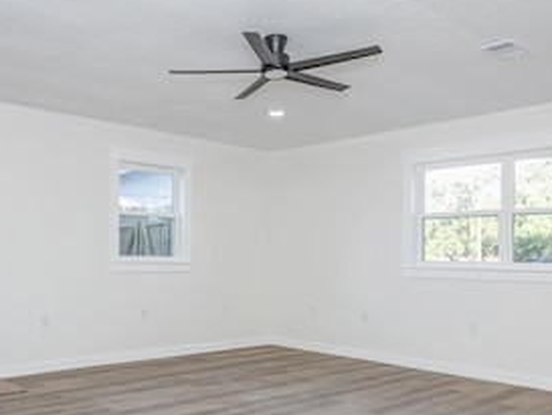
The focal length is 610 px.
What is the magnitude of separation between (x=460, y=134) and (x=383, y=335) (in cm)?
228

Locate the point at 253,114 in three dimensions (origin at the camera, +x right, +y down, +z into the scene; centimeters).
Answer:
(-25, -89, 606)

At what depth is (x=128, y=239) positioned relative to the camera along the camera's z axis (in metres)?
6.72

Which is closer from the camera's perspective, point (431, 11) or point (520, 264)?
point (431, 11)

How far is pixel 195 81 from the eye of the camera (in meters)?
4.99

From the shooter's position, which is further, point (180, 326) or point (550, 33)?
point (180, 326)

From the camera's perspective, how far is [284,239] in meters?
8.06

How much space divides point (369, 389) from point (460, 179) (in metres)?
2.48

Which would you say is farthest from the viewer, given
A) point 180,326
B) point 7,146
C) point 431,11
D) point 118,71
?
point 180,326

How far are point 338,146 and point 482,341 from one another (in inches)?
108

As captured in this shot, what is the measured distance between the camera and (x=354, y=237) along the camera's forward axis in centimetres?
729

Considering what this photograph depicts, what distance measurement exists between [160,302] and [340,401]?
2716mm

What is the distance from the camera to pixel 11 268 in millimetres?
5537

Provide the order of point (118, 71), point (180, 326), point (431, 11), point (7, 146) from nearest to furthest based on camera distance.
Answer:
point (431, 11) → point (118, 71) → point (7, 146) → point (180, 326)

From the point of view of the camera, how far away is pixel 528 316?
5.92 m

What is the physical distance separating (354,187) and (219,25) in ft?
12.7

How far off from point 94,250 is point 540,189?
14.5ft

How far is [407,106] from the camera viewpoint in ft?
19.3

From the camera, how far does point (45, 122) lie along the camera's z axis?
591cm

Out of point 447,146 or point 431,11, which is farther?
point 447,146

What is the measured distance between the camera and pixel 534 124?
601cm

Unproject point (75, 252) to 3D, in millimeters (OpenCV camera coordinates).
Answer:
(-2071, 463, 6066)

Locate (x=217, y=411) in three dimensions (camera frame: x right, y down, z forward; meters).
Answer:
(-0.45, 1.55, 4.49)
